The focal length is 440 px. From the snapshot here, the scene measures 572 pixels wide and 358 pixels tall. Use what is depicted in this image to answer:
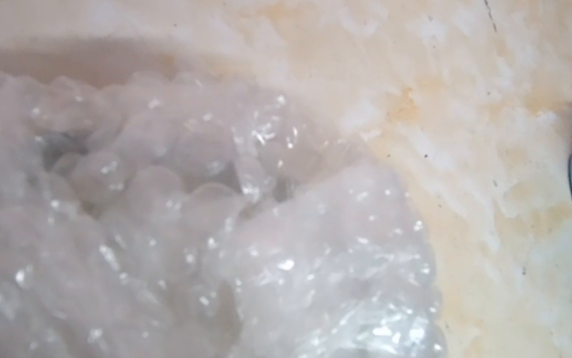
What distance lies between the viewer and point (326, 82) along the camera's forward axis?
0.495ft

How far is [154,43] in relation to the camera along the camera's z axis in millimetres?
124

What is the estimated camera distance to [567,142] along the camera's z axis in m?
0.218

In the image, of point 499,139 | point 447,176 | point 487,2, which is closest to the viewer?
point 447,176

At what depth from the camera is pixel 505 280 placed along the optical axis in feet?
0.557

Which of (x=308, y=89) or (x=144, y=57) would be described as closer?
(x=144, y=57)

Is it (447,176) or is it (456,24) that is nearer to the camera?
(447,176)

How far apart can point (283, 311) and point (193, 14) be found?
0.086 metres

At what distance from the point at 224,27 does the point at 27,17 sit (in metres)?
0.051

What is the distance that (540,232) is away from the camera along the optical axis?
18.9 cm

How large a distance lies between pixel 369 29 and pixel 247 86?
0.060 m

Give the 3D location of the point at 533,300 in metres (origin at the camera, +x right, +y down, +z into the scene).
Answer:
(0.102, 0.047, 0.175)

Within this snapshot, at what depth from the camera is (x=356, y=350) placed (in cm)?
9.4

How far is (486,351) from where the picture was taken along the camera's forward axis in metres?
0.154

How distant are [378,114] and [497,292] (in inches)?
3.10

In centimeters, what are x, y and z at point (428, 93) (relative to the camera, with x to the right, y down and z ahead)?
(5.5, -3.0, 17.6)

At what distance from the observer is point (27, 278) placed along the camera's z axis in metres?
0.075

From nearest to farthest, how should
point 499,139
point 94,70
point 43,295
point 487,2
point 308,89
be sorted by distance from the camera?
point 43,295 → point 94,70 → point 308,89 → point 499,139 → point 487,2

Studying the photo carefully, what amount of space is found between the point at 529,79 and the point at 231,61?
15.4cm

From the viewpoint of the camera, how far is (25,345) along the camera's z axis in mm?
73

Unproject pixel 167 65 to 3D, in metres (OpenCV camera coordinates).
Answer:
(-0.032, -0.028, 0.124)
